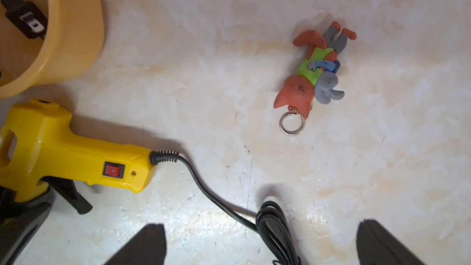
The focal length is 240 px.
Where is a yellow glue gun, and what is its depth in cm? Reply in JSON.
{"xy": [54, 157], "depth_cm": 18.1}
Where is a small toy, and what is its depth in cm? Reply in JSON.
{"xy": [313, 81], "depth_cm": 18.7}
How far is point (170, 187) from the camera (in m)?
0.21
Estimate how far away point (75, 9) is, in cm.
15.0
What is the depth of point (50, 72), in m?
0.15
